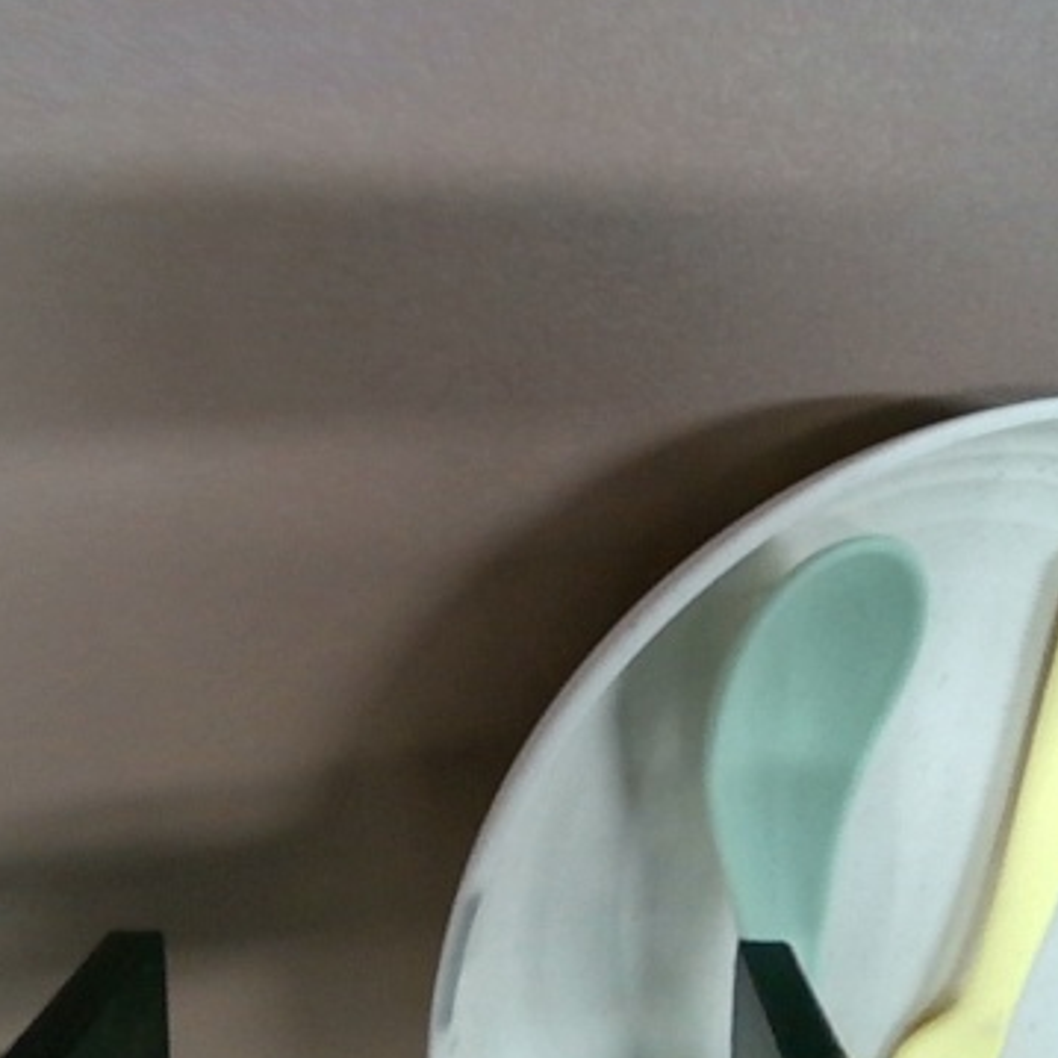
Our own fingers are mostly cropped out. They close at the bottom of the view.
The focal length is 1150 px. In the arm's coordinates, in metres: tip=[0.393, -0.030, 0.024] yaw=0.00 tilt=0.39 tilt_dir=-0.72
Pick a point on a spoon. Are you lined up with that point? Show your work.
Spoon: pixel (823, 655)
Spot straight below the gripper: (435, 980)
Offset right in the picture ≈ 0.064 m
Offset up in the picture ≈ 0.043 m
Picture right, in the arm's axes = (cos(yaw), sin(yaw)) = (cos(0.00), sin(0.00)) = (1.000, 0.000)
Picture up, in the arm's axes = (-sin(yaw), cos(yaw)) = (0.000, 1.000)
Move = offset right × picture right + offset up × picture up = 0.064 × (1.000, 0.000) + 0.043 × (0.000, 1.000) = (0.064, 0.043) m
New position = tip + move = (0.393, -0.030) + (0.064, 0.043) = (0.457, 0.013) m
Length of the move = √(0.064² + 0.043²) = 0.077 m
Lined up (within 0.02 m)? 0.077 ≥ 0.02, so no
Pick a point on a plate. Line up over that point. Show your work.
Plate: pixel (582, 994)
Spot straight below the gripper: (435, 980)
Offset right in the picture ≈ 0.031 m
Offset up in the picture ≈ -0.027 m
Picture right, in the arm's axes = (cos(yaw), sin(yaw)) = (cos(0.00), sin(0.00)) = (1.000, 0.000)
Picture up, in the arm's axes = (-sin(yaw), cos(yaw)) = (0.000, 1.000)
Move = offset right × picture right + offset up × picture up = 0.031 × (1.000, 0.000) + (-0.027) × (0.000, 1.000) = (0.031, -0.027) m
New position = tip + move = (0.393, -0.030) + (0.031, -0.027) = (0.424, -0.057) m
Length of the move = √(0.031² + (-0.027)²) = 0.041 m
Already lined up (within 0.02 m)? 0.041 ≥ 0.02, so no
